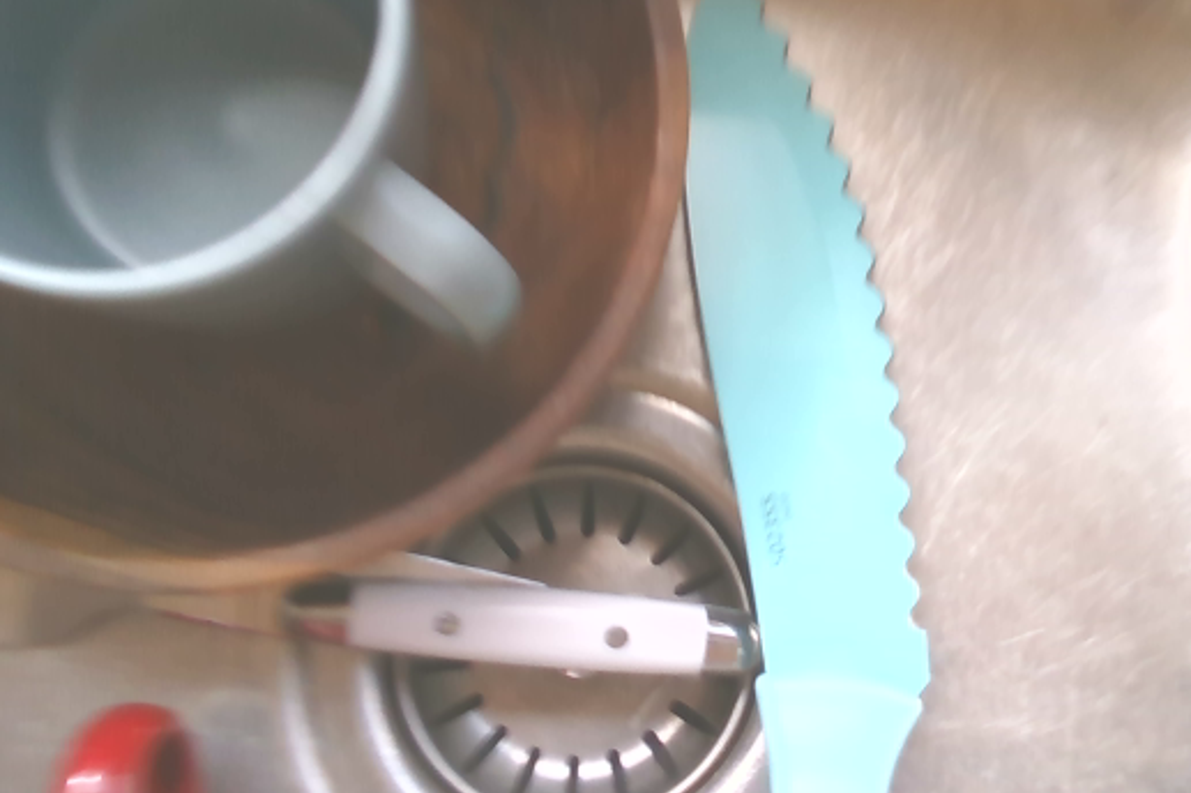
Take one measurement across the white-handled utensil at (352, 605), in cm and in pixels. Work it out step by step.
Physical size: about 14.0 cm
Endpoints: (46, 591), (753, 624)
Apparent size = sqrt((753 - 46)^2 + (624 - 591)^2) = 708 px
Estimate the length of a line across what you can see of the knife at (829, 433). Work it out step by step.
Physical size: about 3.6 cm
Endpoints: (727, 448), (892, 425)
Apparent size = sqrt((892 - 727)^2 + (448 - 425)^2) = 167 px
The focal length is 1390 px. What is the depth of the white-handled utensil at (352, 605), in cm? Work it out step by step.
Depth = focal length * physical size / apparent size = 1390 * 14.0 / 708 = 27.5 cm
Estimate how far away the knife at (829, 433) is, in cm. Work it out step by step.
Depth = focal length * physical size / apparent size = 1390 * 3.6 / 167 = 30.0 cm
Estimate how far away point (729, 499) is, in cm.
30.1
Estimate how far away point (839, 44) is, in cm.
30.9
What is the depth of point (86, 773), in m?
0.229
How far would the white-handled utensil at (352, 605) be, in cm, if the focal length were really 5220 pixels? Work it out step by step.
Depth = focal length * physical size / apparent size = 5220 * 14.0 / 708 = 103.2 cm
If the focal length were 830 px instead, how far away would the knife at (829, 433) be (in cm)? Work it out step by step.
Depth = focal length * physical size / apparent size = 830 * 3.6 / 167 = 17.9 cm
